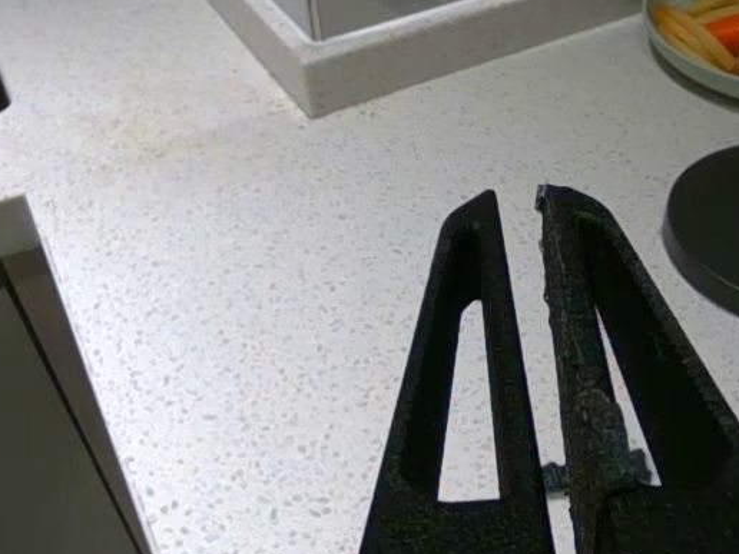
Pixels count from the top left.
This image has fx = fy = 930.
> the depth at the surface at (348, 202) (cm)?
52.5 cm
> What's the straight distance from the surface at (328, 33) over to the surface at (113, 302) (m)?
0.213 m
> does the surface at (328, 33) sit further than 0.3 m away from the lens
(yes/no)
Yes
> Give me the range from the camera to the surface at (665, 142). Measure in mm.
534 mm
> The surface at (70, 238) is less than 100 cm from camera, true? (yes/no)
Yes
